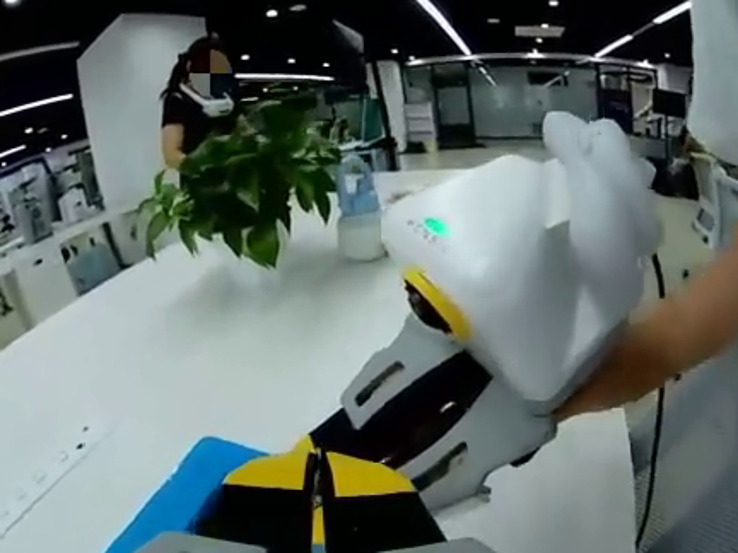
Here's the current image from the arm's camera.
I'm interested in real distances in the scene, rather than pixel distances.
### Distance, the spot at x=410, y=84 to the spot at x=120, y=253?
Roughly 15.8 feet.

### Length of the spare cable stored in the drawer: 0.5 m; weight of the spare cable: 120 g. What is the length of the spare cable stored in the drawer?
0.5 m

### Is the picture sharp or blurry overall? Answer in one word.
Blurry

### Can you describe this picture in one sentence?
A black and yellow gripper is in front of a white and grey robotic device on a white table, with a leafy plant, a bottle and a person in a dark top in a large indoor room behind.

